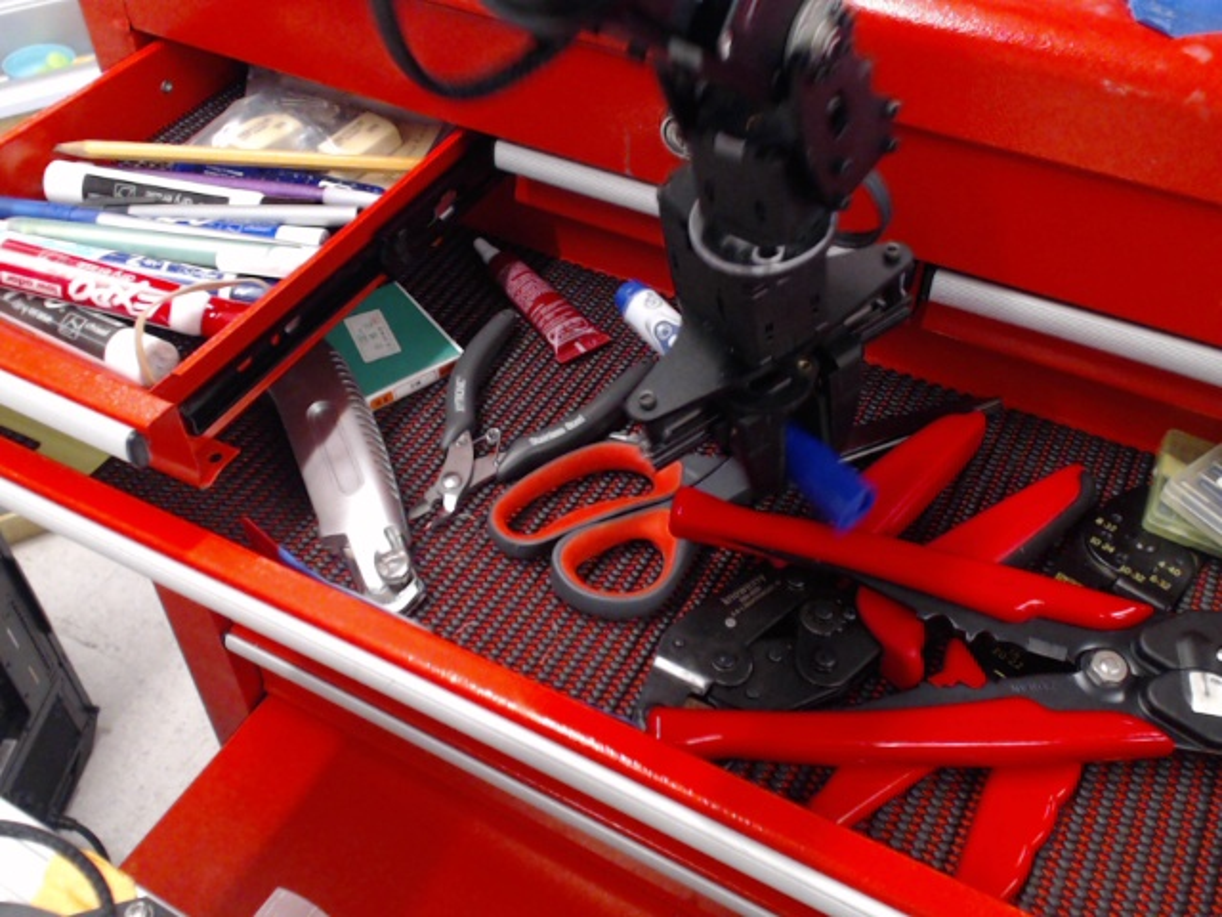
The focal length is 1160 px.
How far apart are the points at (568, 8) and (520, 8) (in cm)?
0.9
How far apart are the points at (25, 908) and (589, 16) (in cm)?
22.4
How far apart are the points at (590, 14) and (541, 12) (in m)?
0.008
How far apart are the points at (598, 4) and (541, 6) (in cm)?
0.9
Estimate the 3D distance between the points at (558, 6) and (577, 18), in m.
0.005
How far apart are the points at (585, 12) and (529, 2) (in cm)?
0.9
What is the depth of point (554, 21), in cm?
19.6
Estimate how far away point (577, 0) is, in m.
0.188
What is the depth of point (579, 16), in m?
0.192
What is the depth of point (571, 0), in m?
0.187
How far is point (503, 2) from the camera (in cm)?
19.5
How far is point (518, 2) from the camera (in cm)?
19.3
